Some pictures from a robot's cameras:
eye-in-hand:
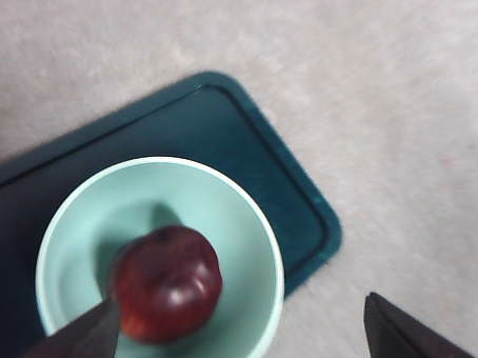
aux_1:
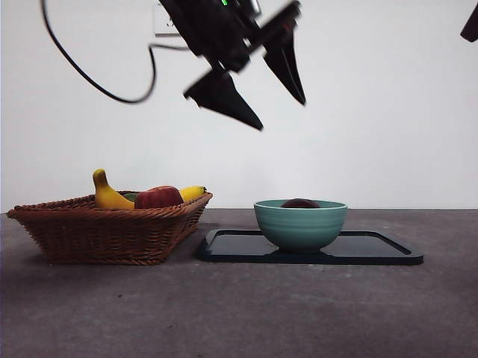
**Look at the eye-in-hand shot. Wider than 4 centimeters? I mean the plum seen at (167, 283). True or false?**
true

